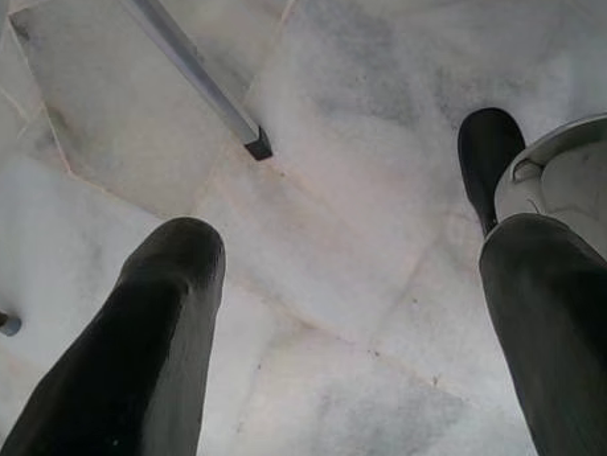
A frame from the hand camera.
### please estimate depth for the marble floor at (328, 210)
Give it in centimeters. No need to be exact. Leave out the unit.
60

### What is the depth value of the spot at pixel (599, 38) in centimeters? No need to be exact. Leave out the unit.
52

### Camera distance of the spot at pixel (389, 255) in centimeters? No need to be exact. Leave out the unit.
59

### What distance is the spot at pixel (53, 53) from the camera at in centimeters? No need to be exact. Leave out the unit.
62

### Do you think the spot at pixel (544, 262) or the spot at pixel (439, 114) is closer to the camera?
spot at pixel (544, 262)

